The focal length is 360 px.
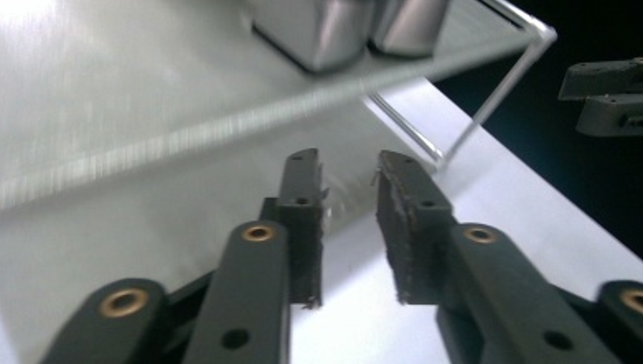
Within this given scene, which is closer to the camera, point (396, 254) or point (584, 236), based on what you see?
point (396, 254)

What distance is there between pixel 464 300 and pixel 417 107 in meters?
0.505

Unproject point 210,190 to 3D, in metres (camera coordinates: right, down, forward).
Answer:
(-0.104, 0.008, 0.336)

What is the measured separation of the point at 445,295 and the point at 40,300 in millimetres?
276

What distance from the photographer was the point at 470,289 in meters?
0.063

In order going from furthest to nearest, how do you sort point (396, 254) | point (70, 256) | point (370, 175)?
1. point (370, 175)
2. point (70, 256)
3. point (396, 254)

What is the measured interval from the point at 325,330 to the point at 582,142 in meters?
0.501

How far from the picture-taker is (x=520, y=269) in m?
0.064

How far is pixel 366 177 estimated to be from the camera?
41.0cm

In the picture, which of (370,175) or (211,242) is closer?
(211,242)

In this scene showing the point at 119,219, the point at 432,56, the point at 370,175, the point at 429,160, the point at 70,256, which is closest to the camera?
the point at 432,56

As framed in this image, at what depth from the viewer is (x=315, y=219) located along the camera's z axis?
0.274 ft

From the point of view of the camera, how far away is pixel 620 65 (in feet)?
0.771

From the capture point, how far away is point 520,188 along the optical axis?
491 mm

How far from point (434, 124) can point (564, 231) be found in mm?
224

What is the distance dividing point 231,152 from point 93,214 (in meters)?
0.137

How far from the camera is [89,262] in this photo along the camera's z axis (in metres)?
0.265

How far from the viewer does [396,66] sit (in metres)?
0.211

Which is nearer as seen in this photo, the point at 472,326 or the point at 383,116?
the point at 472,326

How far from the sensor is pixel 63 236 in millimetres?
270

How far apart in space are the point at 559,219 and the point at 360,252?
31.1cm

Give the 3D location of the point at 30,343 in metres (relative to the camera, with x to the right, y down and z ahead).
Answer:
(-0.184, 0.102, 0.224)

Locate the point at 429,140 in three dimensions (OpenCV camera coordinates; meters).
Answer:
(0.151, -0.057, 0.497)
